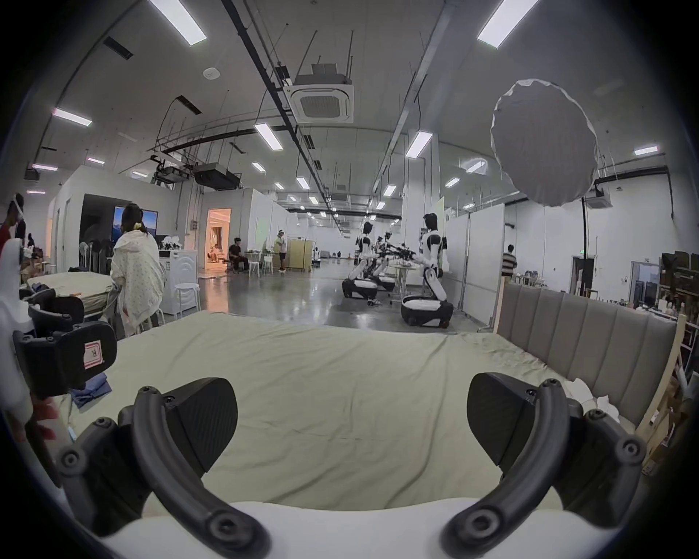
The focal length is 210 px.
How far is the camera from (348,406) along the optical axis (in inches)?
20.18

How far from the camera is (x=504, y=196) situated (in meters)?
7.093

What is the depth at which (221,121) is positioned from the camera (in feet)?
13.061

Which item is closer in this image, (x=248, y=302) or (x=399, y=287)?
(x=248, y=302)

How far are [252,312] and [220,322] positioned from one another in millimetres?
2026

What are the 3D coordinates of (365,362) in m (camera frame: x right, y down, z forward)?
(0.066, 0.332, 0.791)

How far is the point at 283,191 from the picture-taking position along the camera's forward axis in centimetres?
816.2

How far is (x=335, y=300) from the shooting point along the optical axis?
4093mm

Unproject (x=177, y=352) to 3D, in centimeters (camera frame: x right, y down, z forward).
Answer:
(-69.6, 29.3, 61.5)

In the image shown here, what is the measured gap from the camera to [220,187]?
6.231 meters

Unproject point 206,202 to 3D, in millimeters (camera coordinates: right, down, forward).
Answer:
(-5426, -2963, 6350)

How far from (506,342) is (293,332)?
48.26 inches

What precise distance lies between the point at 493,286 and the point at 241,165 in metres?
9.417

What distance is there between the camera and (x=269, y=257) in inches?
281.79

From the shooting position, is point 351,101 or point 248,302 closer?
point 351,101

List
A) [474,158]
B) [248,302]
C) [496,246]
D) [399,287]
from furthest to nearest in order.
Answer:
[474,158], [399,287], [248,302], [496,246]

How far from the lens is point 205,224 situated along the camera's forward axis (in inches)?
253.50

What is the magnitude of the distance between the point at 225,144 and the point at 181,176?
2222mm

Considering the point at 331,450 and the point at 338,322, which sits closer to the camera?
the point at 331,450

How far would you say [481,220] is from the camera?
2794mm

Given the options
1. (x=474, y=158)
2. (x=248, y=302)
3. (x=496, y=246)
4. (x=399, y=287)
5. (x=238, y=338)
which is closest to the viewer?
(x=238, y=338)

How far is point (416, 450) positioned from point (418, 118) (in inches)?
277.60

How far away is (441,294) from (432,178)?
4930 millimetres
